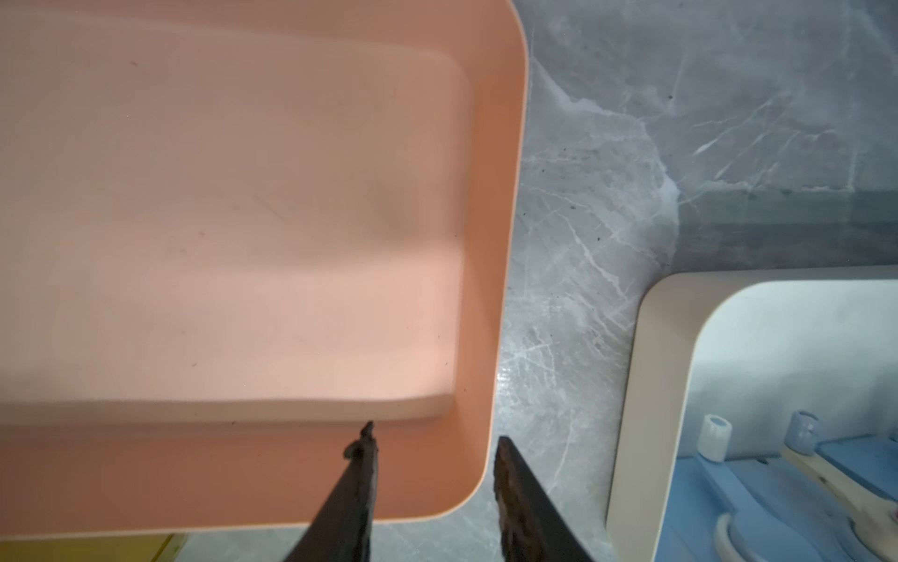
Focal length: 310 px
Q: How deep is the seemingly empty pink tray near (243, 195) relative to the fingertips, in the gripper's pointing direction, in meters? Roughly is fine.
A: It's 0.07 m.
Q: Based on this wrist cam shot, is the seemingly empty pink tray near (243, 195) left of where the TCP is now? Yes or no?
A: Yes
